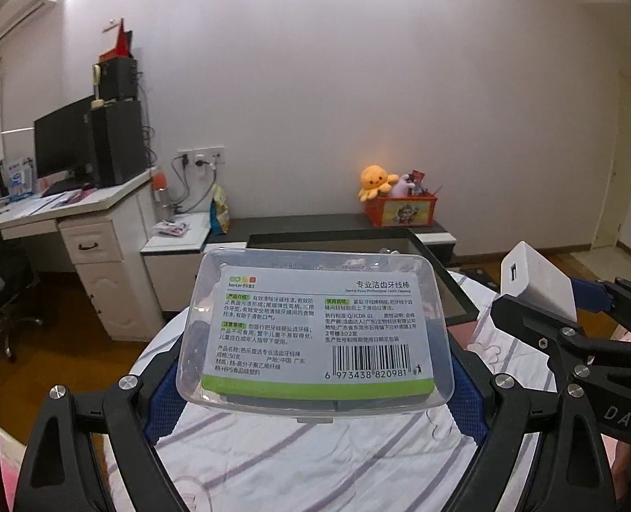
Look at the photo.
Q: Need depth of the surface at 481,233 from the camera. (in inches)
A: around 65.7 inches
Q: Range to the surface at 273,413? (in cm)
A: around 7.1 centimetres
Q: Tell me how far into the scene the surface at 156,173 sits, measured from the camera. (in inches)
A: around 46.7 inches
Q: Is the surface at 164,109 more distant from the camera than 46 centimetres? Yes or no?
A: yes
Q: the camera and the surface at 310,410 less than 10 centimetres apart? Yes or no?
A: yes
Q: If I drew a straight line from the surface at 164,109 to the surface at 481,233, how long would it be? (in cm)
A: around 202.2 centimetres
